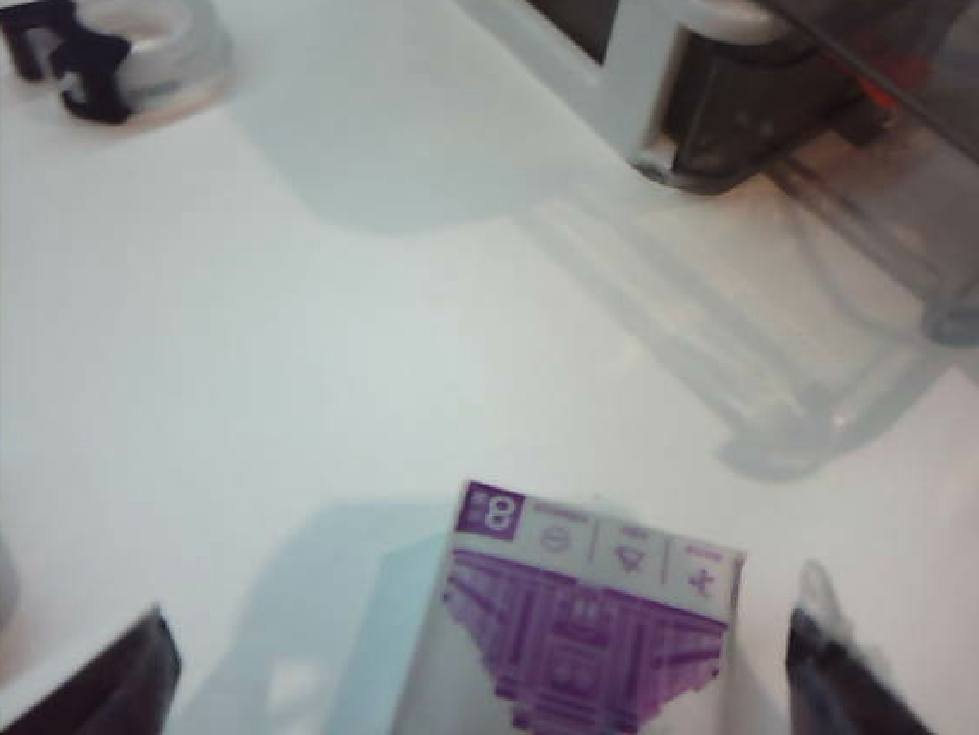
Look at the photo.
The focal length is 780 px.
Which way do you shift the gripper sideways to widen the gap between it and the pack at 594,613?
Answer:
left
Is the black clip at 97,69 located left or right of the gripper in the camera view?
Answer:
left
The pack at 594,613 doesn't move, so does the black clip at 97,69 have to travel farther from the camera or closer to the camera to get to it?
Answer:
closer
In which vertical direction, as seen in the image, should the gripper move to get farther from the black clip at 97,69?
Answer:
down
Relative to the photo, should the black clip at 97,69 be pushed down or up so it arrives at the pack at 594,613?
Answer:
down
